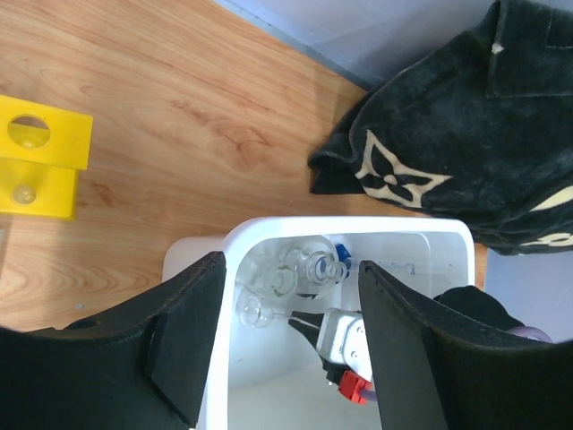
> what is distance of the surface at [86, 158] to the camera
Approx. 24.2 cm
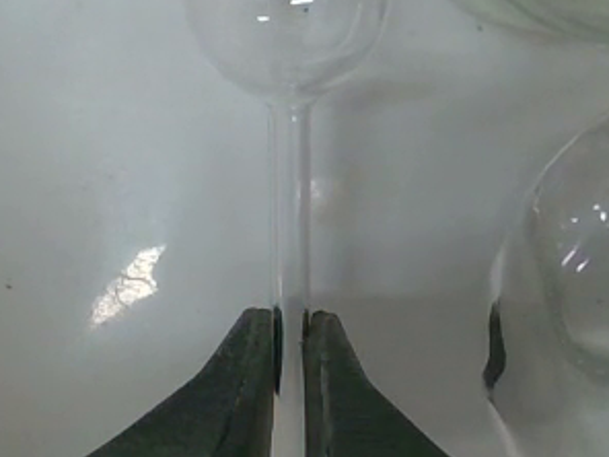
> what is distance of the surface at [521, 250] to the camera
Approx. 15.6 cm
